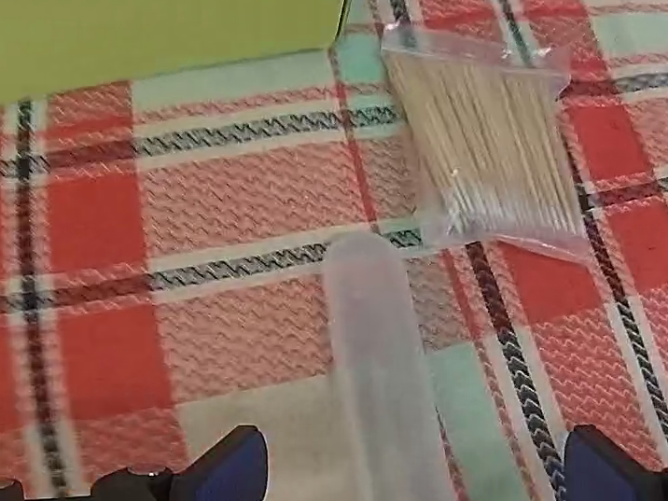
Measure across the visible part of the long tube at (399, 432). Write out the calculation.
Real span ≈ 2.8 cm
Opposite edges: (352, 442), (439, 424)
Span in the image = sqrt((439 - 352)^2 + (442 - 424)^2) = 89 px
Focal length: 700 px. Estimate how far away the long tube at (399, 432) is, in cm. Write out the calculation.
Distance from the camera = focal length * real span / span in the image = 700 * 2.8 / 89 = 22.0 cm
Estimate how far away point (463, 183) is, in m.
0.247
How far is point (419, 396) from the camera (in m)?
0.220
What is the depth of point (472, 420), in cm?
22.2
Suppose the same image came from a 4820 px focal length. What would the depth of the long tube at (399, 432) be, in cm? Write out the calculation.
Distance from the camera = focal length * real span / span in the image = 4820 * 2.8 / 89 = 151.6 cm
